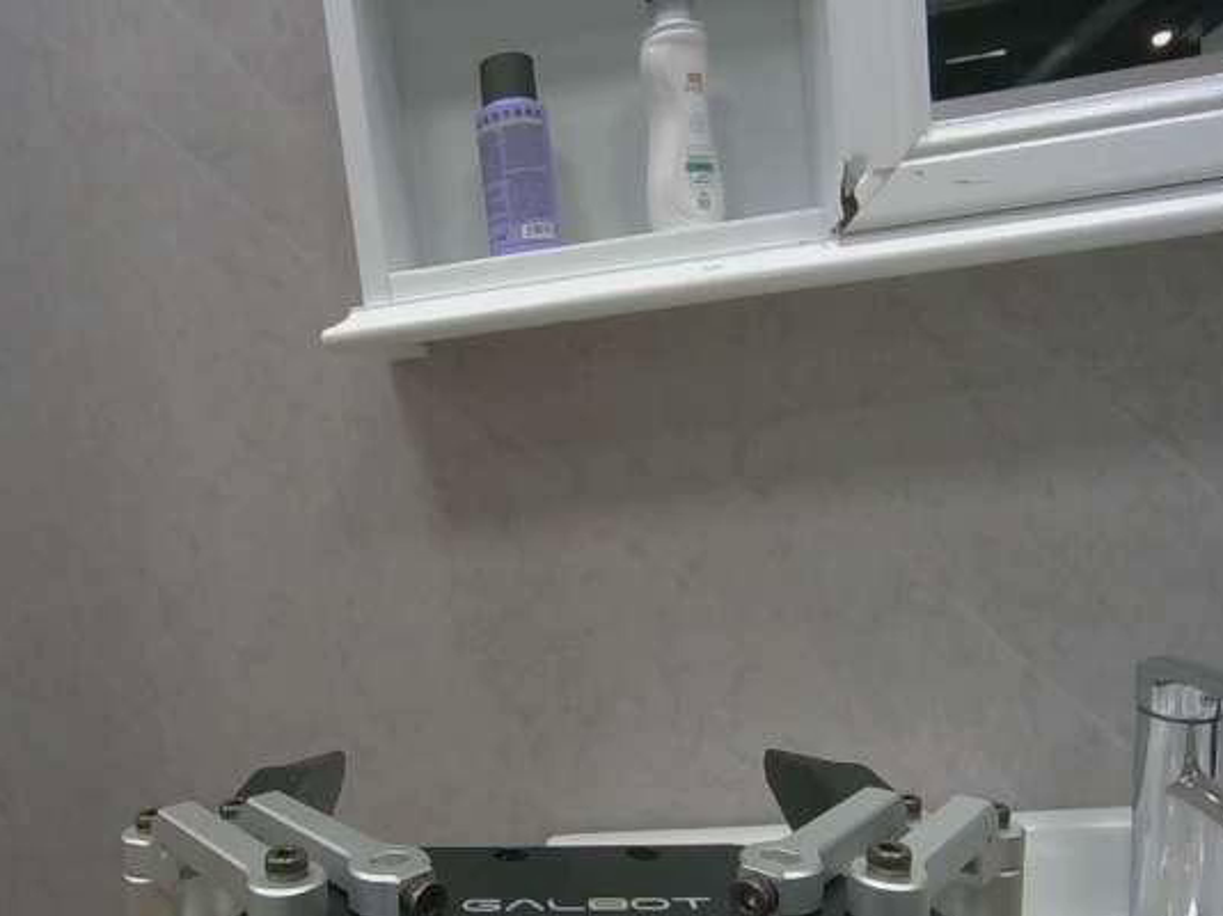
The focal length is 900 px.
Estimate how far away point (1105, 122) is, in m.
0.428
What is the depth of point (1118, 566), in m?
0.582
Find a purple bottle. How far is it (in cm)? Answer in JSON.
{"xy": [518, 156], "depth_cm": 55.3}
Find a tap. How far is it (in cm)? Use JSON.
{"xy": [1176, 811], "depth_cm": 53.6}
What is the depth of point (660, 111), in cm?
55.5
